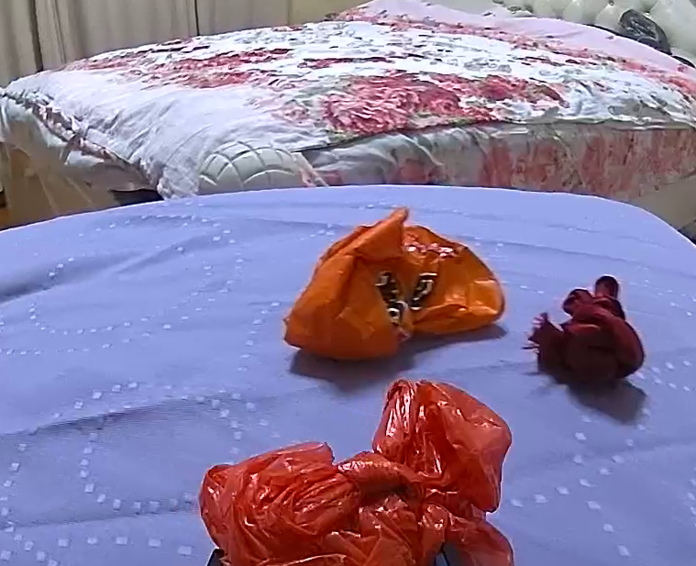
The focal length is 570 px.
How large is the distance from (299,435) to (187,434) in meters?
0.039

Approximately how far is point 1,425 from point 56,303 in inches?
3.70

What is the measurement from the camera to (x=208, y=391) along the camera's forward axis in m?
0.203

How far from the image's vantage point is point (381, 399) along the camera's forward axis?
0.656ft

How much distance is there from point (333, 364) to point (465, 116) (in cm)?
55.0

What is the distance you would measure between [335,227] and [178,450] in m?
0.180

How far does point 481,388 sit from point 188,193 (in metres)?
0.365

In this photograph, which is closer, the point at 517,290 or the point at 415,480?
the point at 415,480

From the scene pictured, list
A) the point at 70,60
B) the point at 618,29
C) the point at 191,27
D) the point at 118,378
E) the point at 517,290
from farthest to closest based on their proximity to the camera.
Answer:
the point at 191,27
the point at 70,60
the point at 618,29
the point at 517,290
the point at 118,378

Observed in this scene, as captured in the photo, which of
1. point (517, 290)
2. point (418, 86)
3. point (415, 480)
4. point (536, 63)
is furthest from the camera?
point (536, 63)

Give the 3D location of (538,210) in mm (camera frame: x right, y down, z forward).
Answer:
(127, -53, 365)

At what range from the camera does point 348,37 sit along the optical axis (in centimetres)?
152.3

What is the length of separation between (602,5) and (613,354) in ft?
7.349

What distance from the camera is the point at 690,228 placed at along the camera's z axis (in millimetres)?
1469

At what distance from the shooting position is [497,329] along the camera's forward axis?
0.240 m

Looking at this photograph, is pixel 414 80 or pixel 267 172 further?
pixel 414 80

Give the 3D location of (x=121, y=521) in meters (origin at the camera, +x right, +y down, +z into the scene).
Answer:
(-0.070, 0.070, 0.151)

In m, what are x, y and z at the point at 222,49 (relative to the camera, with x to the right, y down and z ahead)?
(-0.286, -0.574, 1.247)

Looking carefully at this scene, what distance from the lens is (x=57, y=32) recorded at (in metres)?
2.199

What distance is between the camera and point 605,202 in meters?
0.395

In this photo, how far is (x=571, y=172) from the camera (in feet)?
2.822

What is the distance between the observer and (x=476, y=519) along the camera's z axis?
113 millimetres

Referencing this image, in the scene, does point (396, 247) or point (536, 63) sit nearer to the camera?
point (396, 247)
